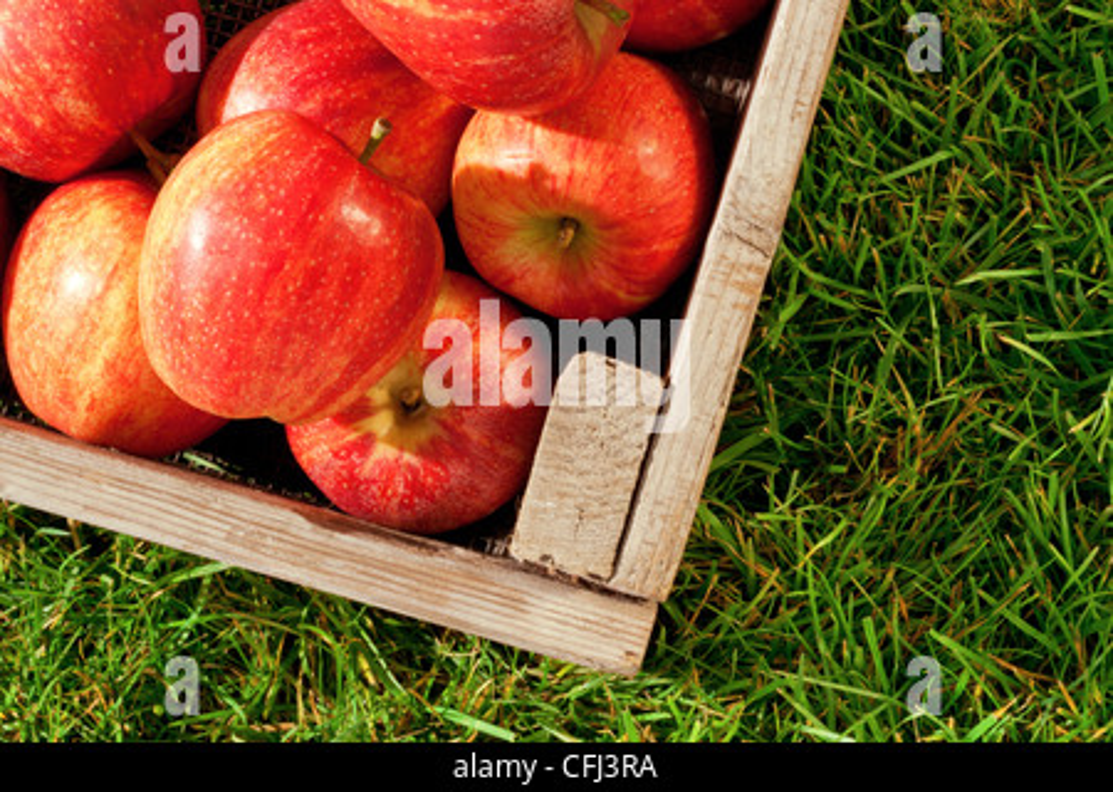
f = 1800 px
* **the shiny red apple at (x=283, y=273) real width:** 70 mm
* **the shiny red apple at (x=283, y=273) distance to camera:** 419 mm
